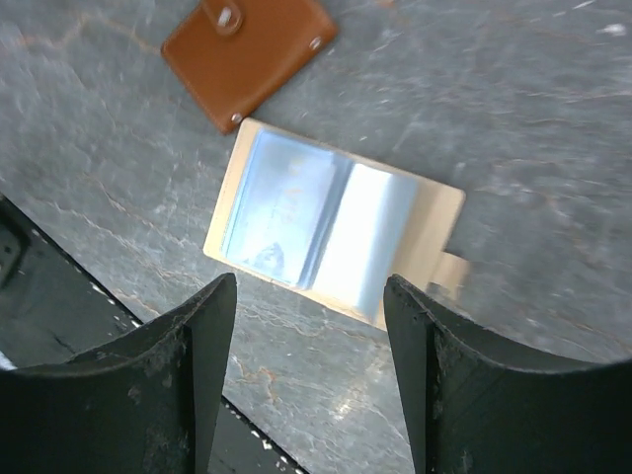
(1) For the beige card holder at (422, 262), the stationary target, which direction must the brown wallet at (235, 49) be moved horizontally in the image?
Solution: Right
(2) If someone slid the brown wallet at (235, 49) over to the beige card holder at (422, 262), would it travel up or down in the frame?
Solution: Down
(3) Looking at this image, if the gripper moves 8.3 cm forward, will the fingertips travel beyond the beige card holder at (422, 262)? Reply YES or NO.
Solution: YES
